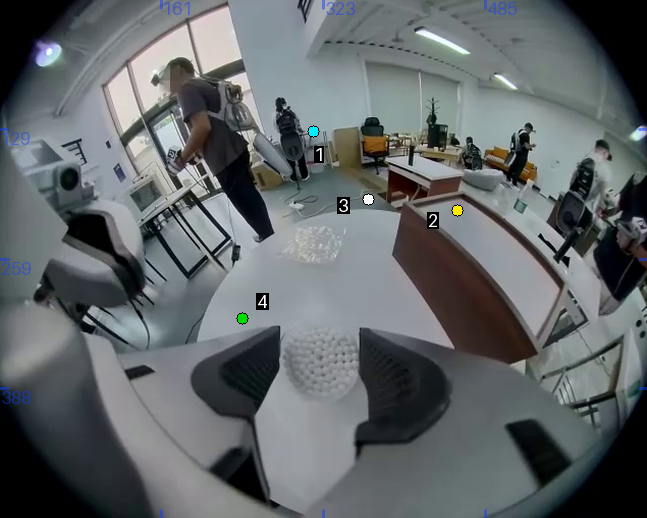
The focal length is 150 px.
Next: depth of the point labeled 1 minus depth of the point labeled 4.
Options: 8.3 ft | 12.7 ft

8.3 ft

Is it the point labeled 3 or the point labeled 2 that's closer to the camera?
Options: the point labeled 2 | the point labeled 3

the point labeled 2

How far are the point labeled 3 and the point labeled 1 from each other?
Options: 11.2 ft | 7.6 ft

7.6 ft

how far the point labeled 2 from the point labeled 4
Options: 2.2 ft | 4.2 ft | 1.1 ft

1.1 ft

